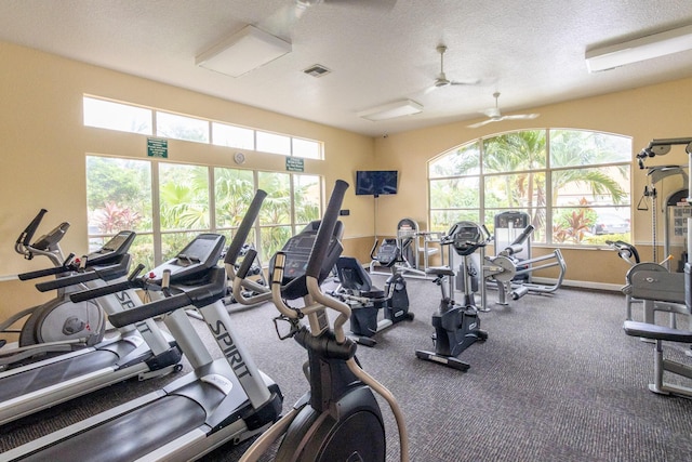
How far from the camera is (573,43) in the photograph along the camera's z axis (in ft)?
12.1

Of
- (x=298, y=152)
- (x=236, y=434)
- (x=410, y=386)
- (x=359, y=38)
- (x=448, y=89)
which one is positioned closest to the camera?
(x=236, y=434)

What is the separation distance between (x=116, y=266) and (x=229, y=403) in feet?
4.93

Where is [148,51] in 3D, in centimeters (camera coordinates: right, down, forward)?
(-213, -194, 369)

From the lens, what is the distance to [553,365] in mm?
2988

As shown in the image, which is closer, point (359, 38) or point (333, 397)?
point (333, 397)

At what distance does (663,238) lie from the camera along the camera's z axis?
5.11 metres

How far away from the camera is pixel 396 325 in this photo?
162 inches

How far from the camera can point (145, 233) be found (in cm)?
462

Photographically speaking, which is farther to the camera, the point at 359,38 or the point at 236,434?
the point at 359,38

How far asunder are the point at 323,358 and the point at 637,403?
242 centimetres

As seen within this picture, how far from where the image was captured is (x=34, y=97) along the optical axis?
12.0 feet

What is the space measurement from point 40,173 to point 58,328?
1.70m

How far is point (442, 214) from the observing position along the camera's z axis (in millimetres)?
7438

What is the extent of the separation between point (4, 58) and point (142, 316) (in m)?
3.90

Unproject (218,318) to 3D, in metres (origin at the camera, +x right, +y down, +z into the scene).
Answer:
(-0.75, 0.52, 2.03)

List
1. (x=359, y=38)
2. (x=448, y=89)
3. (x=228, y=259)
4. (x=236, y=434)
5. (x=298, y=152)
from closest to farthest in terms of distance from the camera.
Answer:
1. (x=228, y=259)
2. (x=236, y=434)
3. (x=359, y=38)
4. (x=448, y=89)
5. (x=298, y=152)

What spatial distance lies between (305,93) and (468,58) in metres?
2.34

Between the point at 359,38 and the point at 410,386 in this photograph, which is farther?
the point at 359,38

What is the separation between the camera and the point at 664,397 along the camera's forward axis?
2426 mm

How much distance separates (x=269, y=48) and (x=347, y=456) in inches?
138

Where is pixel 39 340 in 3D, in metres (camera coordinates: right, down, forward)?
(-2.86, 1.02, 3.19)

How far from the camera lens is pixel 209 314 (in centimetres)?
201
